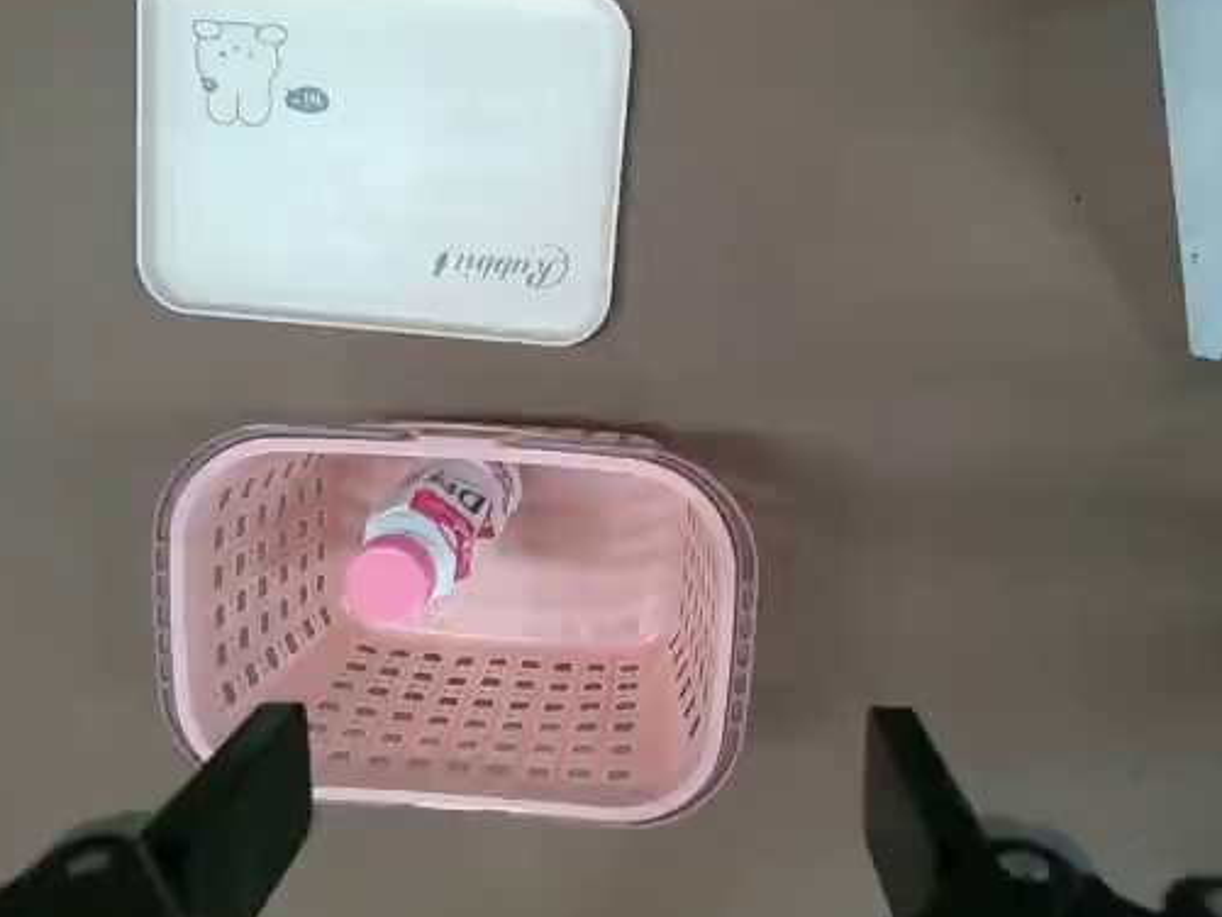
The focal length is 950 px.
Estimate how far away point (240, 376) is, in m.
0.628
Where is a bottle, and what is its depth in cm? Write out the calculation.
Pixel: (452, 508)
Edge pixels: (393, 500), (467, 575)
Size in the image = √((467 − 393)² + (575 − 500)²) = 105 px
True size ≈ 5.3 cm
Depth = focal length × true size ÷ size in the image = 950 × 5.3 ÷ 105 = 48.0 cm
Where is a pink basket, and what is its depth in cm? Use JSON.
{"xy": [571, 686], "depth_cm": 61.5}
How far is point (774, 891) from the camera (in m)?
0.678
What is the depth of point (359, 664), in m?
0.613
